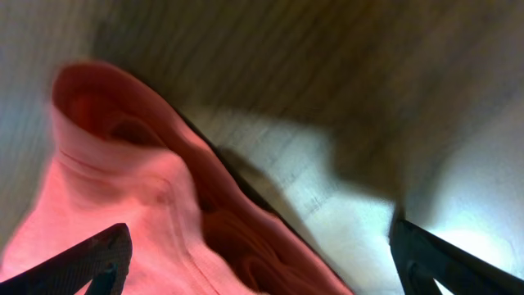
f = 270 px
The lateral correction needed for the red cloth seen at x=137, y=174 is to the left.
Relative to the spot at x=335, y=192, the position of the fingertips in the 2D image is lower.
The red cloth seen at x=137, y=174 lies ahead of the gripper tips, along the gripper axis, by 2 centimeters.
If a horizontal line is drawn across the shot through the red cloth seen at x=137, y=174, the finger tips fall below it.
